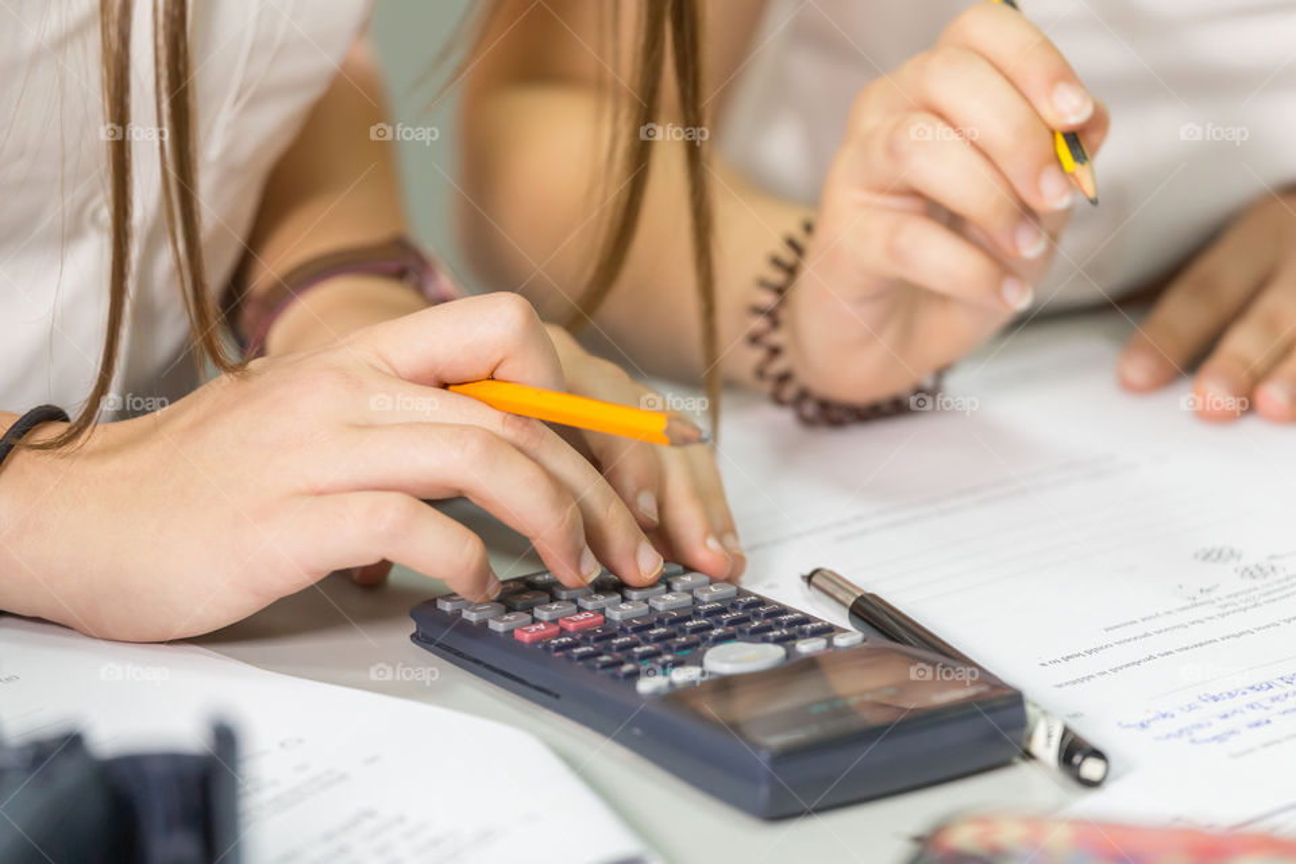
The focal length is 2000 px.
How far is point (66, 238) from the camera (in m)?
0.659
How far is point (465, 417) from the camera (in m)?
0.544
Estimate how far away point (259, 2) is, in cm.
66.0
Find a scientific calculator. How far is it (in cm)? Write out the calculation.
Pixel: (729, 689)
Edge pixels: (411, 613), (1015, 753)
Span in pixels = sqrt((1015 - 411)**2 + (753 - 613)**2) = 620 px
Physical span ~ 15.2 cm
Depth = focal length * physical span / span in pixels = 2000 * 15.2 / 620 = 49.0 cm
